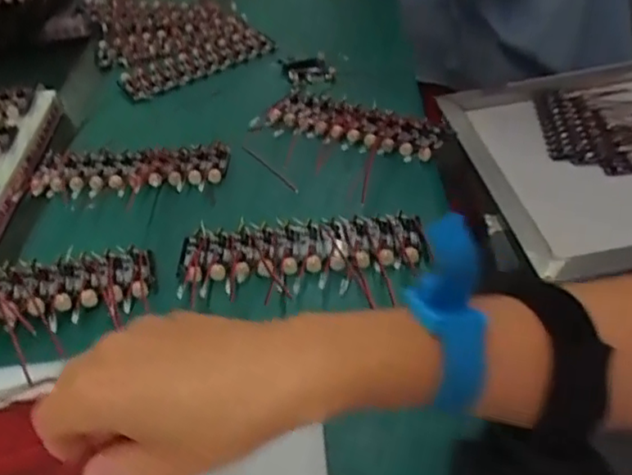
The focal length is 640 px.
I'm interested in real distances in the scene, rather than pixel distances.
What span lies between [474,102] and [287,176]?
27.14 inches

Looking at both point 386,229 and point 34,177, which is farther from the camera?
point 34,177

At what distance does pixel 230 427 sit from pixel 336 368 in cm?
4.3

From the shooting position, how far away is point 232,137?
576 millimetres

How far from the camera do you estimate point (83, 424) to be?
0.228m

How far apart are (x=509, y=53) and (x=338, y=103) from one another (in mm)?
662

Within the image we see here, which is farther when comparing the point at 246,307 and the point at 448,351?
the point at 246,307

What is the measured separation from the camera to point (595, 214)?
2.335 feet

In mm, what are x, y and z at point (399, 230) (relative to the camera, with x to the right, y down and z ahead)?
(56, -5, 433)

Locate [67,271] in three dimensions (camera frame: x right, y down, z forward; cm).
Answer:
(-16.6, 2.3, 42.6)

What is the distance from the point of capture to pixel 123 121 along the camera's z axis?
0.621 m

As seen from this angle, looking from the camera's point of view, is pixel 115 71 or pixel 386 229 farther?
pixel 115 71

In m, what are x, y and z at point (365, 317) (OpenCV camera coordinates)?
(0.019, 0.031, 0.250)

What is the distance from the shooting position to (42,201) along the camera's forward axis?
48.9 cm

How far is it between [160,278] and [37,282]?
7.9 cm

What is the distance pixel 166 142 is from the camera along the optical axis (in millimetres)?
601

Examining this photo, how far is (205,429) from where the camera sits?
22.3 cm

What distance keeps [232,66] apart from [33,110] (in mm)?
195

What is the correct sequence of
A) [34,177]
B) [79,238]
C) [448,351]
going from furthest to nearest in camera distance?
1. [34,177]
2. [79,238]
3. [448,351]

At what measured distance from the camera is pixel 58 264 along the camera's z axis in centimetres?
43.2

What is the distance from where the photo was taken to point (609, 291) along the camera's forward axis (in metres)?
0.280

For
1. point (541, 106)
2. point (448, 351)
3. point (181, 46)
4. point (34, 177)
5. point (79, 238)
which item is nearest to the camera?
point (448, 351)

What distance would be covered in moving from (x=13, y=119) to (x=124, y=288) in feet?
0.824
